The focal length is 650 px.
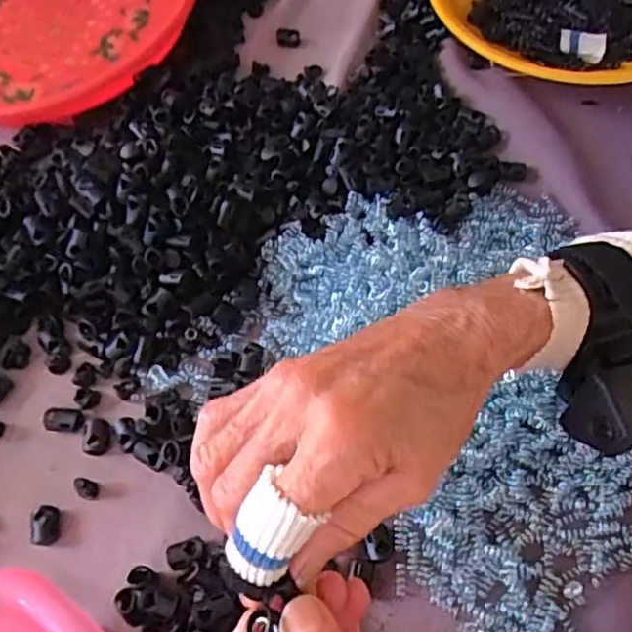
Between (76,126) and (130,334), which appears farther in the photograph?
(76,126)

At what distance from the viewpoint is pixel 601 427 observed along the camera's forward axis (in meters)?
0.263

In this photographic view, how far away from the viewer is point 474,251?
41.3 cm

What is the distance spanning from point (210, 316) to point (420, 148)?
19.2 cm

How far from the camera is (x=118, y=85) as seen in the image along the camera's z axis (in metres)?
0.525

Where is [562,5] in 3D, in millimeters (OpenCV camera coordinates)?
(212, -266, 530)

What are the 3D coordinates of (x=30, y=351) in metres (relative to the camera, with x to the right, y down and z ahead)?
(-0.177, 0.022, 0.439)

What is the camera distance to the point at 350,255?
421mm

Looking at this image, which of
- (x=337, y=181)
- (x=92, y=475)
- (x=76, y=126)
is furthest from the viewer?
(x=76, y=126)

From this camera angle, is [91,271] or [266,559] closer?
[266,559]

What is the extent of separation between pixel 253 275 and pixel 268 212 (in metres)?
0.049

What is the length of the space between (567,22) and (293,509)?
491mm

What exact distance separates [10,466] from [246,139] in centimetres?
26.3

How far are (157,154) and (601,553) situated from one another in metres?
0.376

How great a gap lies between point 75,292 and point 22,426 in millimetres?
86

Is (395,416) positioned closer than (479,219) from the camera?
Yes

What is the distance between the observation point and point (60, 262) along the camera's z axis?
0.434 m

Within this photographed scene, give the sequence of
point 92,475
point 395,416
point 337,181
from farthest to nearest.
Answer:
1. point 337,181
2. point 92,475
3. point 395,416

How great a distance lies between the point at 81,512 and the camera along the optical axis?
38.7 cm

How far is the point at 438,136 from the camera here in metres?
0.488

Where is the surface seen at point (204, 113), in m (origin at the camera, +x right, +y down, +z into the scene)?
(-0.078, -0.148, 0.488)

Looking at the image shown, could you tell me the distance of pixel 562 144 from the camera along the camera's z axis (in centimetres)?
48.1

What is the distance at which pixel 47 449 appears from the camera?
16.05 inches
